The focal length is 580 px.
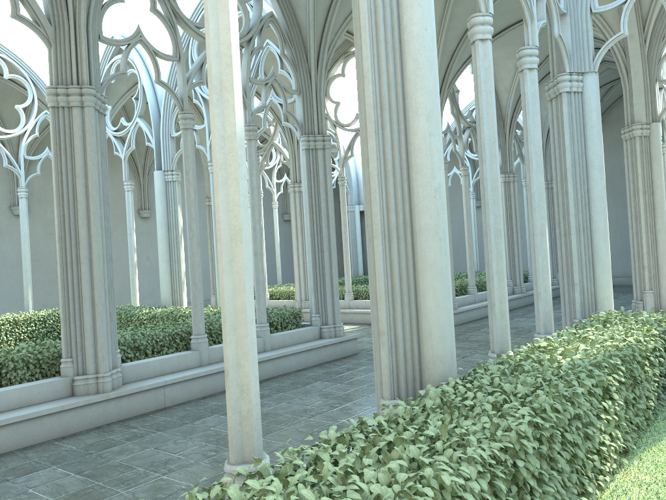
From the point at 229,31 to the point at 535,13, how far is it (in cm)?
486

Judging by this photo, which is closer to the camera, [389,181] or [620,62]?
[389,181]

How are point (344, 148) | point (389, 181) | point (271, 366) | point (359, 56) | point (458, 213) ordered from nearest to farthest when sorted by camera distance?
point (389, 181)
point (359, 56)
point (271, 366)
point (344, 148)
point (458, 213)

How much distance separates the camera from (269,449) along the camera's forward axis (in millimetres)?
5575

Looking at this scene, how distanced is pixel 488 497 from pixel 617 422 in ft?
8.29

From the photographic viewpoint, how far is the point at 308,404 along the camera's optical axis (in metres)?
7.20

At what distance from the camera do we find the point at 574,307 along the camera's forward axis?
768 centimetres

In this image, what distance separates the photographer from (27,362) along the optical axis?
697cm

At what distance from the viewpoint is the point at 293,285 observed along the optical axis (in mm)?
21037

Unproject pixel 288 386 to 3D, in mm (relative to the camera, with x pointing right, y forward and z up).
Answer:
(-642, 8317, -1965)

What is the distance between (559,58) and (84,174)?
6359 millimetres

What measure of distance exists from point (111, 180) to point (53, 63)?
15.0 meters

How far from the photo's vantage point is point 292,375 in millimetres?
9046

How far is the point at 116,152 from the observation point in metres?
14.8

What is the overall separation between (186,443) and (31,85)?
12.7 meters

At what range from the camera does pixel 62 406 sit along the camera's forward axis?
21.0 feet

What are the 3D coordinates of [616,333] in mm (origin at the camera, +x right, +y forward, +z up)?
(2855, 5801, -841)

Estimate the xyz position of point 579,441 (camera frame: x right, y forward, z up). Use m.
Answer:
(1.55, 3.61, -1.20)

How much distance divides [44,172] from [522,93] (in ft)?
57.2

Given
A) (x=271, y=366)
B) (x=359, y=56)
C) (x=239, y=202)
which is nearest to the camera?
(x=239, y=202)

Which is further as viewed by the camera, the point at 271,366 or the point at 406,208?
the point at 271,366

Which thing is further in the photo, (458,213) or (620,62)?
(458,213)

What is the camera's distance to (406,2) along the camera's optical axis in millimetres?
4068
